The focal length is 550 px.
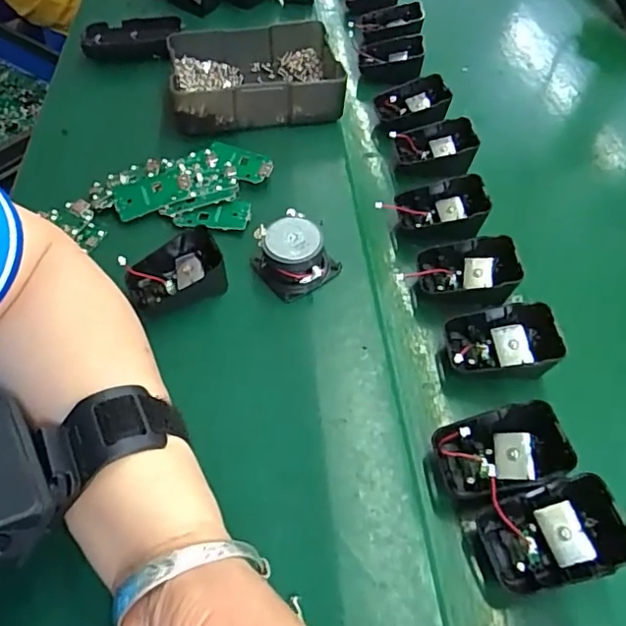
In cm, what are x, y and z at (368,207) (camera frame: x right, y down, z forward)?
(4.5, -8.8, 45.0)

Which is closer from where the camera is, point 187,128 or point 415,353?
point 415,353

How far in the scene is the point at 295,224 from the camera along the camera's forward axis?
398 mm

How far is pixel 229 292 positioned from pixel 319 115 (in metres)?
0.211

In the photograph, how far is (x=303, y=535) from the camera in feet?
1.038

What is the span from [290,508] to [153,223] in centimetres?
25.1

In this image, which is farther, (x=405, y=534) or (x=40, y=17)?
(x=40, y=17)

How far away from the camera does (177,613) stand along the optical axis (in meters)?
0.202

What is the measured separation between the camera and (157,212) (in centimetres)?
44.5

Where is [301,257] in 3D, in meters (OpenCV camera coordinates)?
(-0.009, -0.040, 0.382)

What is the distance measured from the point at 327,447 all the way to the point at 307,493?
29 millimetres

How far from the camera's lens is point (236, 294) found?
40.5 centimetres

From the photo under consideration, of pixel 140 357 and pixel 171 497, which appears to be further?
pixel 140 357

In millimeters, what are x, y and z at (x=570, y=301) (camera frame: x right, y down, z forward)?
(512, -29, 1125)

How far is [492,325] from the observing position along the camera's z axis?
15.02 inches

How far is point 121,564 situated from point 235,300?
20.0 cm

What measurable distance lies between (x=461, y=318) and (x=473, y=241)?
0.215 feet

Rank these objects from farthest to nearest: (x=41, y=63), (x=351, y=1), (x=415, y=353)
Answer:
(x=41, y=63)
(x=351, y=1)
(x=415, y=353)

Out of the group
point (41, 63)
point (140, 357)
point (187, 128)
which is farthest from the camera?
point (41, 63)

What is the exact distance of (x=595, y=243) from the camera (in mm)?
1044

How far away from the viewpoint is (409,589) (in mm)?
302

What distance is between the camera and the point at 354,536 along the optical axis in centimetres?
31.6

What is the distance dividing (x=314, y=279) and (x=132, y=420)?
0.188 m
